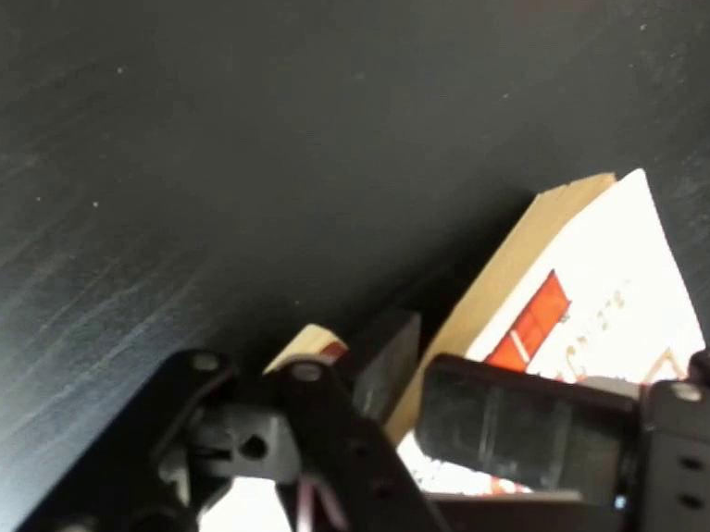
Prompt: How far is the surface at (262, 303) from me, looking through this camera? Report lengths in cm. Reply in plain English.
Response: The distance from the camera to the surface at (262, 303) is 20 cm.

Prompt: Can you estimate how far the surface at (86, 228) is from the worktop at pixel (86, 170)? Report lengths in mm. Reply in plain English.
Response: The vector from the worktop at pixel (86, 170) to the surface at (86, 228) has a length of 16 mm.

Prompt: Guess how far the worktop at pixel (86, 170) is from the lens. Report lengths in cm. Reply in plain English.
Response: Along the camera's viewing axis, the worktop at pixel (86, 170) is 18 cm out.

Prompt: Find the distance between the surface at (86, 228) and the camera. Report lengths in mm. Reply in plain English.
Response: Measured from the camera, the surface at (86, 228) is 179 mm away.

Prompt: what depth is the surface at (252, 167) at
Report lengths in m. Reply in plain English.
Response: Looking through the camera, the surface at (252, 167) is about 0.20 m away.

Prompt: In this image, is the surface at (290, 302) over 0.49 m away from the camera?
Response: No.

